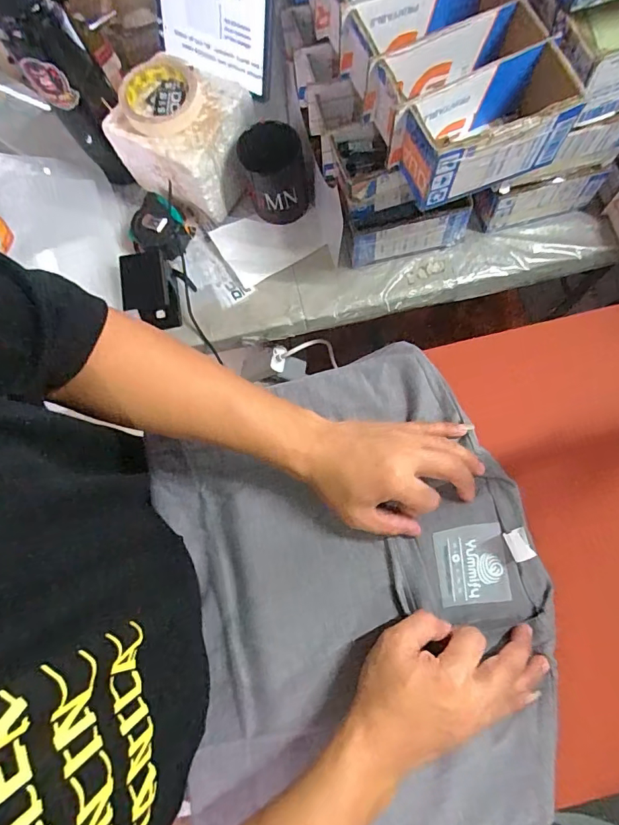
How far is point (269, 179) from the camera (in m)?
0.564
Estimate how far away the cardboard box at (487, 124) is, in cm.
43.0
